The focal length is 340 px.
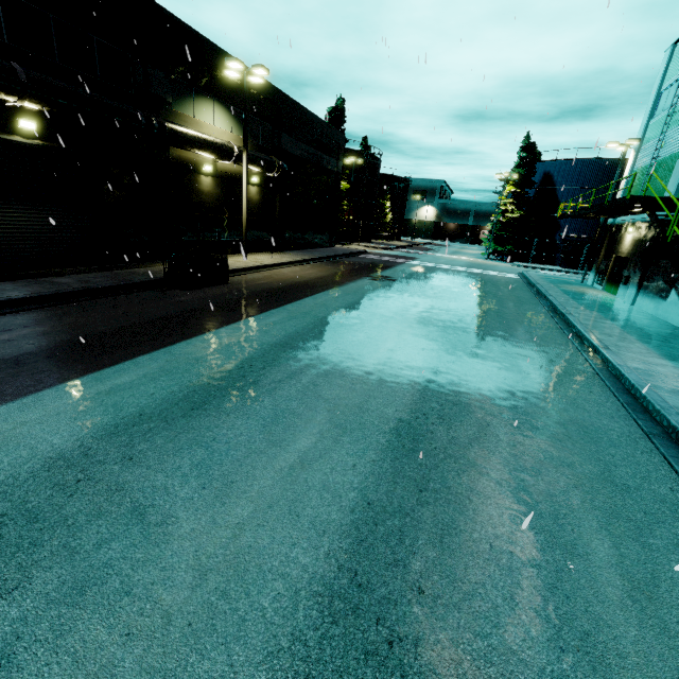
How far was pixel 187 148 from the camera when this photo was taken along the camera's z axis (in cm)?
1650

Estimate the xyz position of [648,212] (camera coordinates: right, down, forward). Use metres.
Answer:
(12.03, -4.93, 13.20)

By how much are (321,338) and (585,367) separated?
7245 mm

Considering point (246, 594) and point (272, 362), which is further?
point (272, 362)

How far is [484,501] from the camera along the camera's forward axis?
4277 millimetres

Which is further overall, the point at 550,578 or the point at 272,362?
the point at 272,362

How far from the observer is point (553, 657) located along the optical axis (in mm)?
2746

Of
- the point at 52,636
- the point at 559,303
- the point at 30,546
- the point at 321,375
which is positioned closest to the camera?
the point at 52,636

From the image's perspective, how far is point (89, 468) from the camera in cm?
417

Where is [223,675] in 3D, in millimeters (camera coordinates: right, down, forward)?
(-836, 2417, 2443)

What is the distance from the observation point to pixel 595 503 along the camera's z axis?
4430mm

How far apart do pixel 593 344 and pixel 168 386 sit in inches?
473

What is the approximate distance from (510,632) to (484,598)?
293mm

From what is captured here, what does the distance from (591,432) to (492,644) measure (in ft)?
15.5

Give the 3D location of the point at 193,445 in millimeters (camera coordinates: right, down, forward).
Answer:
(-2043, 1478, 4754)

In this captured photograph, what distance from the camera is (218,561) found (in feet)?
10.6

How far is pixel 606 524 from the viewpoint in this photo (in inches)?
162

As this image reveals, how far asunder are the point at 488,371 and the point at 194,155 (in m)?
18.7

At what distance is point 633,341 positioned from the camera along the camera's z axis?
1142cm

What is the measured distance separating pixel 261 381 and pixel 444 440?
11.7 feet

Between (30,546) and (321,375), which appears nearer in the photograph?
(30,546)

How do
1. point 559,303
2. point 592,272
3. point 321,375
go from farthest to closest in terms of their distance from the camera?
point 592,272, point 559,303, point 321,375

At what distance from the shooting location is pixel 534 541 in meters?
3.78
